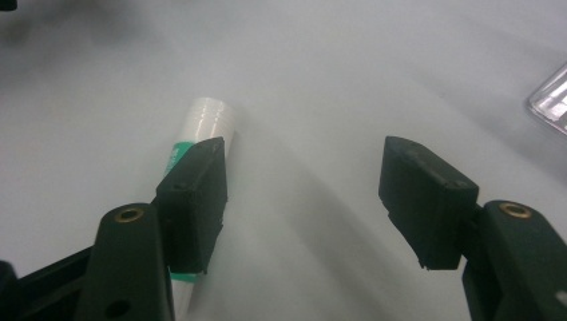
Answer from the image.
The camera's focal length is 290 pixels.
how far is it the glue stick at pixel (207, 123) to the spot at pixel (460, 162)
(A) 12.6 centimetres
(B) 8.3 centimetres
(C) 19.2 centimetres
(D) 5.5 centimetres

(A)

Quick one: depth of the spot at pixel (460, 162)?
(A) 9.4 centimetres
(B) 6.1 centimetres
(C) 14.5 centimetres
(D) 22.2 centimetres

(C)

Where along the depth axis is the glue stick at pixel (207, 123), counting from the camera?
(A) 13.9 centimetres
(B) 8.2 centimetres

(A)

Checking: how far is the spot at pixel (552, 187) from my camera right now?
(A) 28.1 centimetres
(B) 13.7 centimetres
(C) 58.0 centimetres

(B)

